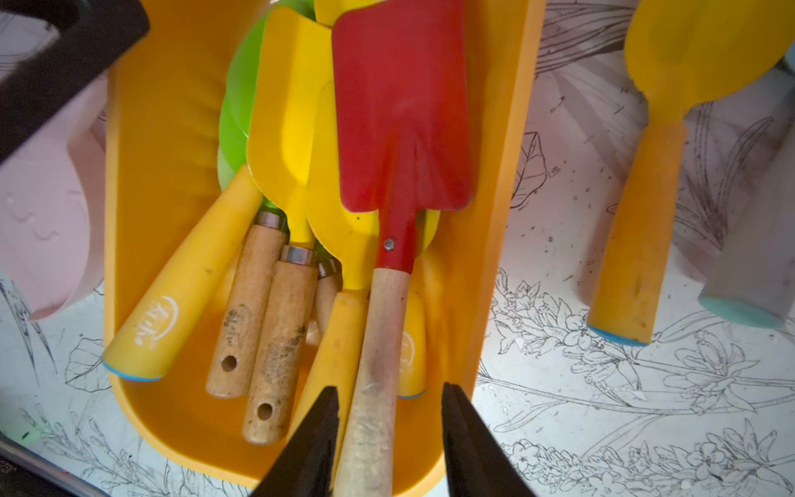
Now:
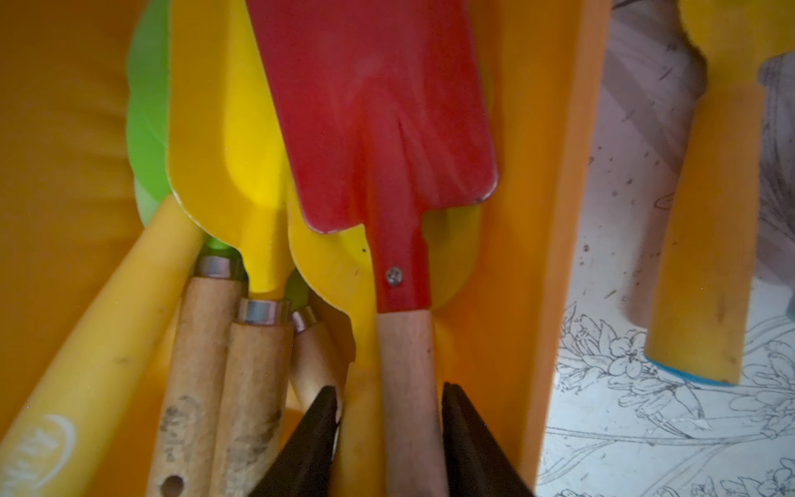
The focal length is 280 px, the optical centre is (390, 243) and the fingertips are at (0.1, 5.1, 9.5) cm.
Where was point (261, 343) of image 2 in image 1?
[297, 275]
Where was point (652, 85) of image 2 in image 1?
[608, 117]
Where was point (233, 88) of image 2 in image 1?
[291, 102]
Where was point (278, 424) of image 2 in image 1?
[303, 336]
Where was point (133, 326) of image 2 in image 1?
[216, 249]
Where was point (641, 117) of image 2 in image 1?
[598, 141]
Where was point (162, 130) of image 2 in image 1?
[246, 124]
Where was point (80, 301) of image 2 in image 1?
[177, 232]
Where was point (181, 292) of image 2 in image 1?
[245, 234]
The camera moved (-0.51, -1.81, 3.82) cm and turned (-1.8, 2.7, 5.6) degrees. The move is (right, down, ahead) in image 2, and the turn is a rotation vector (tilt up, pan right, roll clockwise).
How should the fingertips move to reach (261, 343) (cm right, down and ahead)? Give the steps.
Match in image 1: (297, 275)
Lens distortion: small
Corrected for the turn = (297, 275) rotated by (1.8, -2.7, -5.6) degrees = (286, 276)
Parallax in y = 276 - 343 = -67 px
Pixels from centre = 276 - 243 = 33 px
Depth = (focal length * move down - pixels from centre * move ahead) / parallax = (280 * (-1.81) - 33 * 3.82) / (-67) = (-506.8 - 126.06) / (-67) = -632.86 / (-67) = 9.4 cm
Right of the camera ~ -4.4 cm
Down from the camera ~ 3.1 cm
Offset = (right, down, depth) - fingertips = (-4.4, 3.1, 9.4) - (0.1, 5.1, 9.5) = (-4.5, -2.0, -0.1) cm
Between the fingers? maybe
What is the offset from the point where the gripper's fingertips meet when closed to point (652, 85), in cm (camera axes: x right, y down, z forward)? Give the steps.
Match in image 1: (608, 117)
Lens distortion: small
Corrected for the turn = (608, 117) rotated by (1.8, -2.7, -5.6) degrees = (577, 91)
Parallax in x = 577 - 652 = -75 px
Pixels from centre = 577 - 390 = 187 px
Depth = (focal length * move right - pixels from centre * move ahead) / parallax = (280 * (-0.51) - 187 * 3.82) / (-75) = (-142.8 - 714.34) / (-75) = -857.14 / (-75) = 11.4 cm
Right of the camera ~ 10.7 cm
Down from the camera ~ -6.1 cm
Offset = (right, down, depth) - fingertips = (10.7, -6.1, 11.4) - (0.1, 5.1, 9.5) = (10.6, -11.2, 1.9) cm
Between the fingers? no
